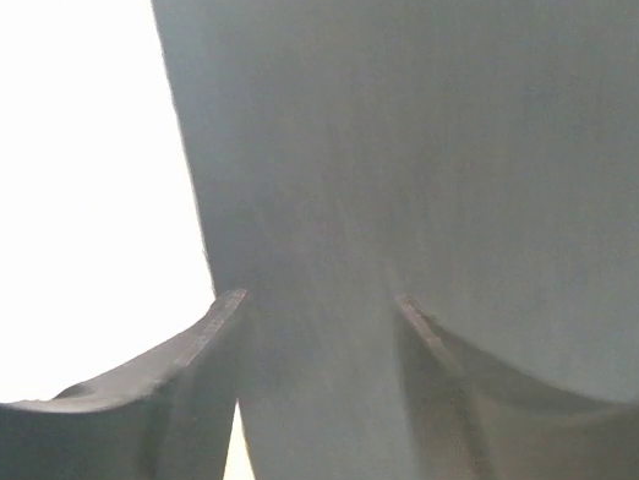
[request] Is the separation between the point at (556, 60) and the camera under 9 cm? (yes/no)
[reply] no
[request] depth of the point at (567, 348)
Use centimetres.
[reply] around 26.9 cm
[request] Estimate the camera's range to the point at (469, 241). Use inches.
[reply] around 9.4 in
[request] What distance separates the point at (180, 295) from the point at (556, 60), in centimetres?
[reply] around 20.5 cm
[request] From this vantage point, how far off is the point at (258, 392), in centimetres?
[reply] around 23.8 cm
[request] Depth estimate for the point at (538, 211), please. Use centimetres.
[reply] around 24.1 cm
